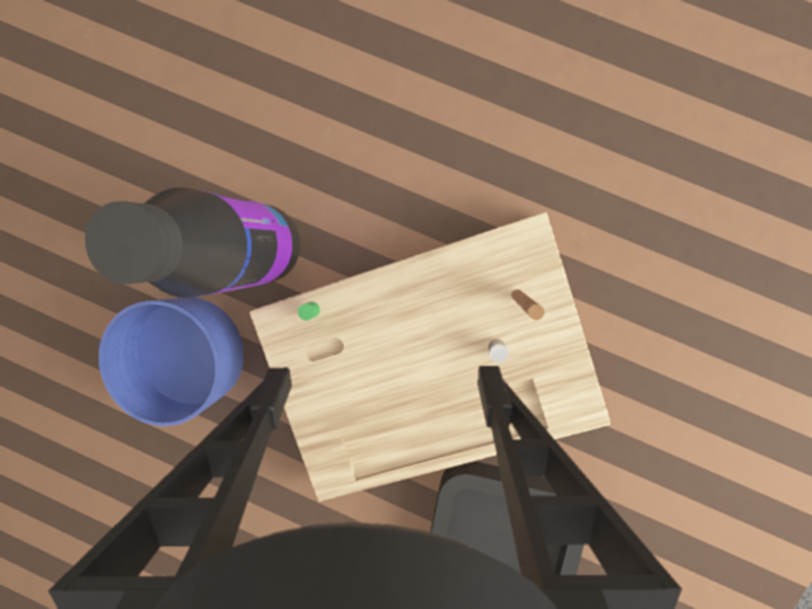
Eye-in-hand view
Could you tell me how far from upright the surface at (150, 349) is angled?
90°

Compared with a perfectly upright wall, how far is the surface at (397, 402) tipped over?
90°

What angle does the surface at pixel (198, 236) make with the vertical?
24°

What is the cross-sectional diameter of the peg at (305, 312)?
9 millimetres

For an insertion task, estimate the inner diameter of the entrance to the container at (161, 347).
69 millimetres

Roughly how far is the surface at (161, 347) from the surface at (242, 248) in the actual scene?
133 millimetres

